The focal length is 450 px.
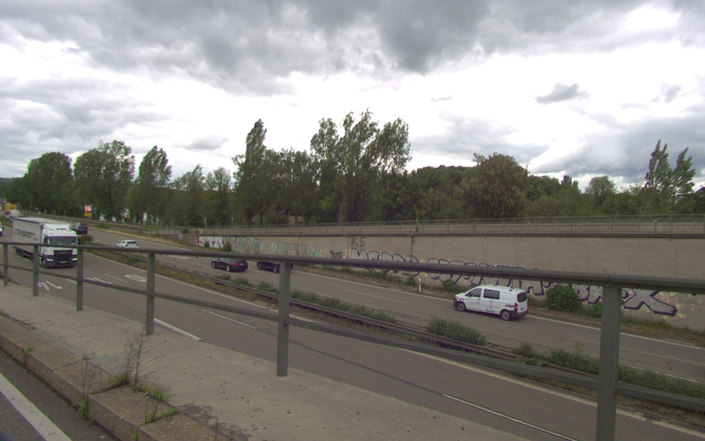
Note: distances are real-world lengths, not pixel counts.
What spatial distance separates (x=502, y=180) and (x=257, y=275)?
2611cm

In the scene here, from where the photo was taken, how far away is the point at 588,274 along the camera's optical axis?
3092cm

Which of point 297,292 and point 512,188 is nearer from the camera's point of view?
point 297,292

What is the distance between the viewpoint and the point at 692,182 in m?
40.8

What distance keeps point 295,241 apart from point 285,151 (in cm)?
1898

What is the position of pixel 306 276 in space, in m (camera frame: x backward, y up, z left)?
(-45.02, -5.38, 4.54)

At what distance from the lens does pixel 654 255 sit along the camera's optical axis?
2834cm

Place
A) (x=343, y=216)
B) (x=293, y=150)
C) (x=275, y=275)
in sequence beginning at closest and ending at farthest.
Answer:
(x=275, y=275), (x=343, y=216), (x=293, y=150)

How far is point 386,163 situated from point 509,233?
124 ft

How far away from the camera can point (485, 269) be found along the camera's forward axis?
36.1 meters

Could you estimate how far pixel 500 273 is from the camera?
3521 cm

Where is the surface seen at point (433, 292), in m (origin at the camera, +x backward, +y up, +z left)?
(-38.12, -5.85, -6.81)

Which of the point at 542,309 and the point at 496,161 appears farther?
the point at 496,161

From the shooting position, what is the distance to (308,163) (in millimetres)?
69410

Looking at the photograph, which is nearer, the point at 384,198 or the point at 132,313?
the point at 132,313

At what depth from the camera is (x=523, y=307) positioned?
91.8ft

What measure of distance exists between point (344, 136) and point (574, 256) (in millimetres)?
43083

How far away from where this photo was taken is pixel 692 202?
134ft

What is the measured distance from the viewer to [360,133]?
6665cm

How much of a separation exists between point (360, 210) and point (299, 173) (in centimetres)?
1059

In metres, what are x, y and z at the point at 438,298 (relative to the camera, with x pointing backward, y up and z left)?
(-35.79, -5.93, -6.80)

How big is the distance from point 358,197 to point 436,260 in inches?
1321

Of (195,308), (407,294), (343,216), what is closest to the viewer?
(195,308)
